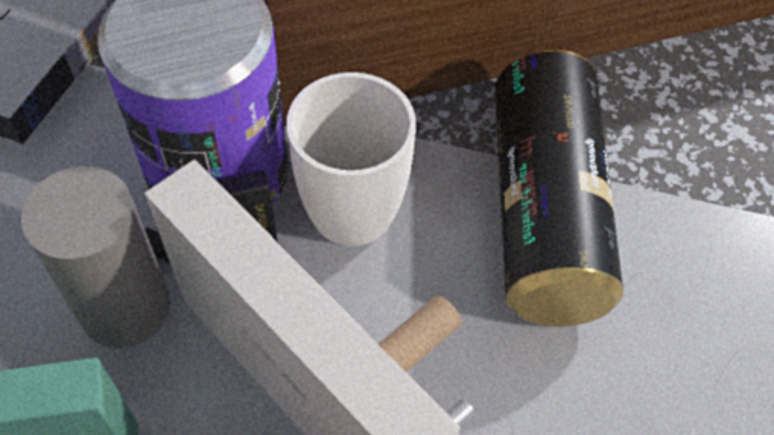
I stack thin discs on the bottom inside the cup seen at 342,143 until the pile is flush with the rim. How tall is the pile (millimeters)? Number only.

69

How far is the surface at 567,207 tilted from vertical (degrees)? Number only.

88

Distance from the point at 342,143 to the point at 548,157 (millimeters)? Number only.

104

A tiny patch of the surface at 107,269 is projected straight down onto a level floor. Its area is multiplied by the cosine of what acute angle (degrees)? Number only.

90

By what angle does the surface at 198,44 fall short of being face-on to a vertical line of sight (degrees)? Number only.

0

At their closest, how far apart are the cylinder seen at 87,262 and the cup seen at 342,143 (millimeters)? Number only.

73

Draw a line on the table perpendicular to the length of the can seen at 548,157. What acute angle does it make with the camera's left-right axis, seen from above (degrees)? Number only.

2

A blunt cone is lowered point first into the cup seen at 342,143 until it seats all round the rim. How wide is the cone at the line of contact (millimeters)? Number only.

53

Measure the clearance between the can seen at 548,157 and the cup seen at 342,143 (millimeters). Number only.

46

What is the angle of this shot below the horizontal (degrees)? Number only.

58

